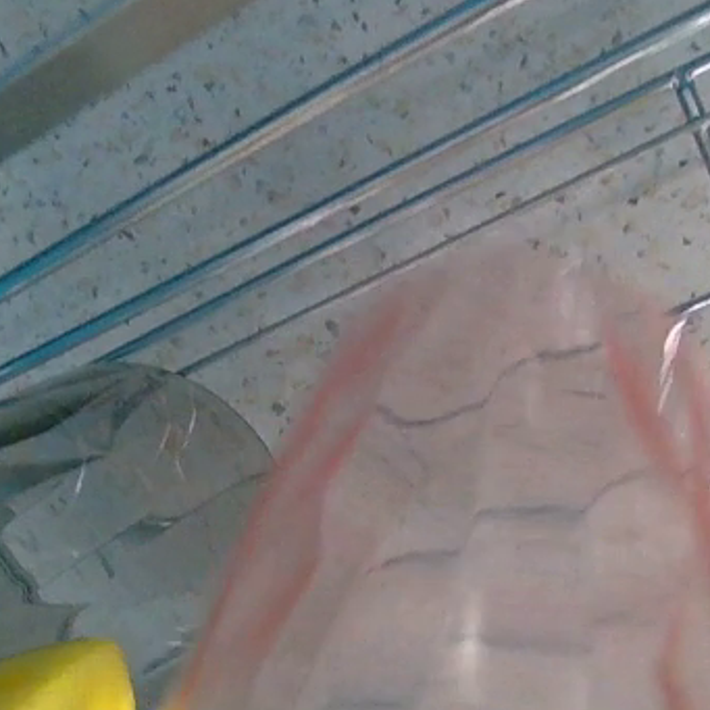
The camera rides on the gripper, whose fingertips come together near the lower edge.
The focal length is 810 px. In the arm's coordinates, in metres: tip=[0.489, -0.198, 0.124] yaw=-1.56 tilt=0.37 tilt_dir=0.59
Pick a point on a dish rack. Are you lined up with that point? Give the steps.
Dish rack: at (598, 146)
Going straight down, the gripper lands at: (552, 466)
Error right in the picture ≈ 0.009 m
Error up in the picture ≈ 0.073 m
Picture right, in the arm's axes = (cos(yaw), sin(yaw)) = (cos(-1.56), sin(-1.56)) = (0.011, -1.000)
Picture up, in the arm's axes = (-sin(yaw), cos(yaw)) = (1.000, 0.011)
Move = error right × picture right + error up × picture up = 0.009 × (0.011, -1.000) + 0.073 × (1.000, 0.011) = (0.073, -0.008) m
Goal = tip + move = (0.489, -0.198) + (0.073, -0.008) = (0.562, -0.206) m
Length of the move = √(0.073² + (-0.008)²) = 0.073 m
Lined up (within 0.02 m)? 0.073 ≥ 0.02, so no
